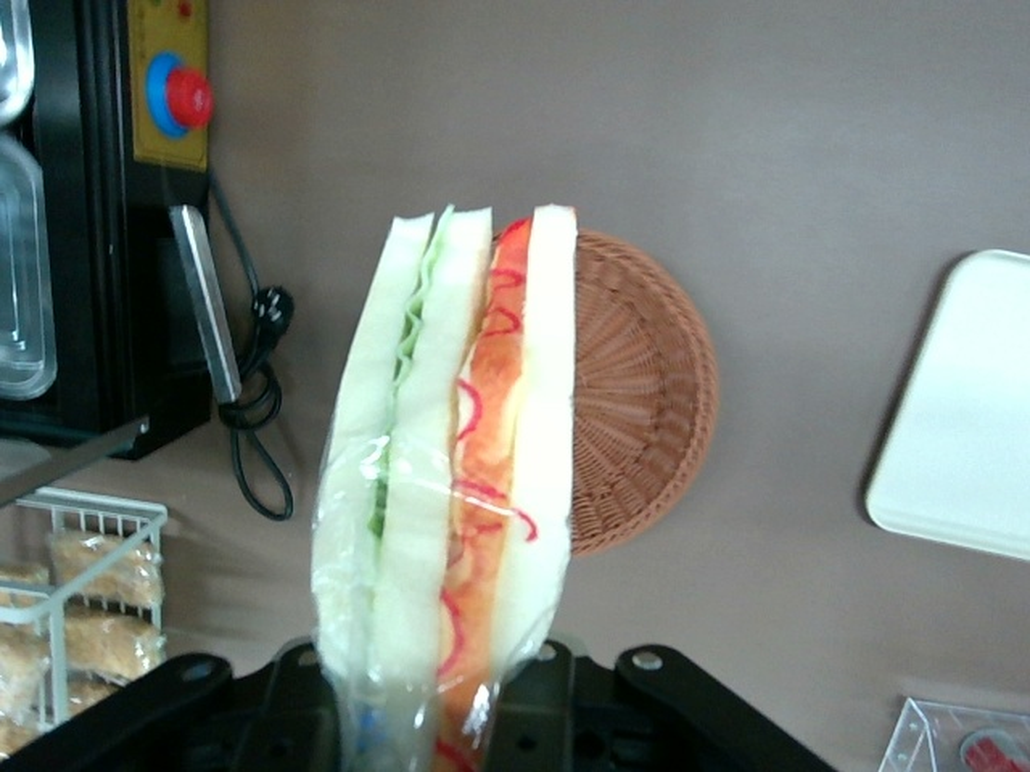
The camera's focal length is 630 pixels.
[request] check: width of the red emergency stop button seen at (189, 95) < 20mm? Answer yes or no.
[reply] No
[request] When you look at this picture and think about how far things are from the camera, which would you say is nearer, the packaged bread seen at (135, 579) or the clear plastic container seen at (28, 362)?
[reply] clear plastic container
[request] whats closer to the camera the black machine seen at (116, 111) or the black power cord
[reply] black machine
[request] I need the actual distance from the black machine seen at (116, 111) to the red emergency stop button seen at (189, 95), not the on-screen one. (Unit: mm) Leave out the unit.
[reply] 58
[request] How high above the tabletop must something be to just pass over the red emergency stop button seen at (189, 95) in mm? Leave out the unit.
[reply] 88
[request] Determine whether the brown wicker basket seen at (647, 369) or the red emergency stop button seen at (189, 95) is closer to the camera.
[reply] red emergency stop button
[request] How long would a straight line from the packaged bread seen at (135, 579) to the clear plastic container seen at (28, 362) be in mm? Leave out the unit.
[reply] 247
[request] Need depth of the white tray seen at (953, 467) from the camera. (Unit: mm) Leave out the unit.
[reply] 578
